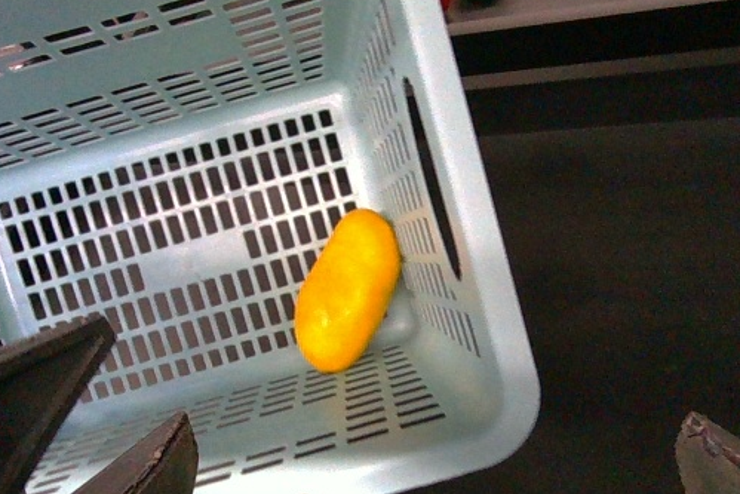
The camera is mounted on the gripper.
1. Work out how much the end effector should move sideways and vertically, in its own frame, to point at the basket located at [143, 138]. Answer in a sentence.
In gripper coordinates, pointing the fingers straight at the basket located at [143, 138] calls for a shift of 18.8 centimeters to the left and 5.5 centimeters down.
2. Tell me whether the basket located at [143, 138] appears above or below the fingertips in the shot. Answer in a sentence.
In the shot, the basket located at [143, 138] is above the fingertips.
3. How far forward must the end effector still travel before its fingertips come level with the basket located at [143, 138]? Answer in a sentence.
Along the gripper's pointing direction, the basket lies ahead of the fingertips by 37.9 centimeters.
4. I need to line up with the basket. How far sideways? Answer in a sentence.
The lateral shift required before the jaws line up with the basket is 18.8 centimeters to the left.
